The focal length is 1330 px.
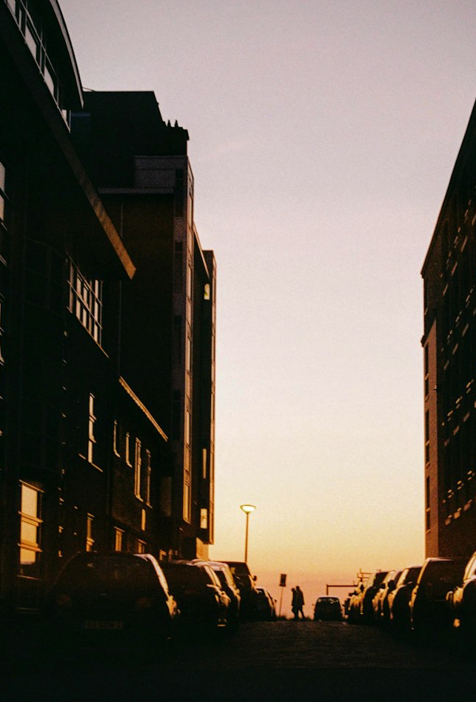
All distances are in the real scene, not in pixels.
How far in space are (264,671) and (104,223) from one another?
23.3 metres

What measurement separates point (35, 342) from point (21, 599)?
19.6ft

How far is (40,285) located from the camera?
31.3m

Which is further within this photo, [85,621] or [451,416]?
[451,416]

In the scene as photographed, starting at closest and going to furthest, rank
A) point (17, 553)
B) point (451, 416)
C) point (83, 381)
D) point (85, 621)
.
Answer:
point (85, 621)
point (17, 553)
point (83, 381)
point (451, 416)

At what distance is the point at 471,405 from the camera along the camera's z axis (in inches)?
2416

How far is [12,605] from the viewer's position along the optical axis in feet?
92.2

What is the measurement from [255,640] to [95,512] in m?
16.5

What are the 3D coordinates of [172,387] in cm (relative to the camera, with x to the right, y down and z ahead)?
(-349, 197, 7071)

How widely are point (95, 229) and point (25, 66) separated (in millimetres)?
10452

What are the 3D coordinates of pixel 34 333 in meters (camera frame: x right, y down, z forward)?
(-4.74, -0.40, 31.17)

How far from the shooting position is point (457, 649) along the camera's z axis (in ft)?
62.6

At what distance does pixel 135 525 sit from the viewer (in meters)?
51.0

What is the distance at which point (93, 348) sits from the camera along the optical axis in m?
38.9

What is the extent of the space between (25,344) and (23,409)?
151 centimetres

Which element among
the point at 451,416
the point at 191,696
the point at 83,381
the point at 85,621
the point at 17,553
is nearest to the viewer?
the point at 191,696

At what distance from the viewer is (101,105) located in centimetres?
7407

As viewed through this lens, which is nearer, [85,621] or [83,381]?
[85,621]

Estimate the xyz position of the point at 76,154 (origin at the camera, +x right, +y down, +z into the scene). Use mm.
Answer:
(-3918, -4785, 32540)

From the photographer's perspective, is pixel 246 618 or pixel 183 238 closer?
pixel 246 618

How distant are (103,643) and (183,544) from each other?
58802 millimetres

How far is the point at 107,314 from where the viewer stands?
42131 mm

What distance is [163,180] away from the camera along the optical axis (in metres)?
71.1
